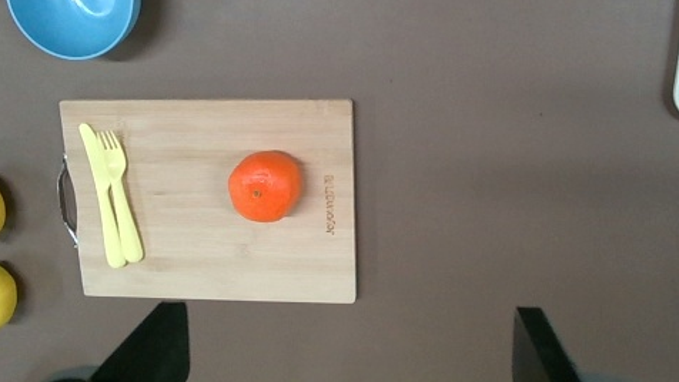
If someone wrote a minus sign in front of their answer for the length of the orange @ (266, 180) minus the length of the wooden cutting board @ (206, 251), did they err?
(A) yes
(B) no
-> (B)
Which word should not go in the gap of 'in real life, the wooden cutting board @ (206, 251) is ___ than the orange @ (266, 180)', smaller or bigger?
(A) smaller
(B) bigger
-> (A)
